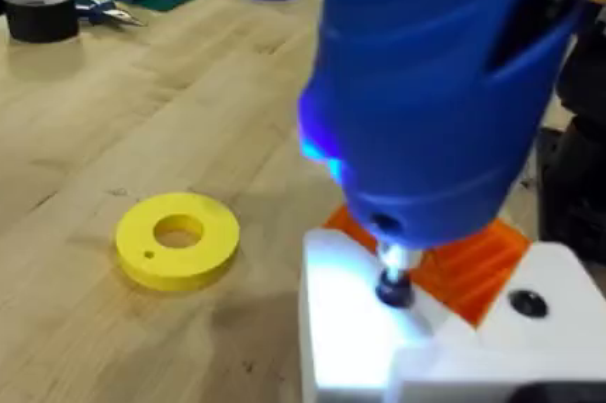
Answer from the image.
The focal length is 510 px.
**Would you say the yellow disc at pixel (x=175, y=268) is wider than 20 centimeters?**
Nope.

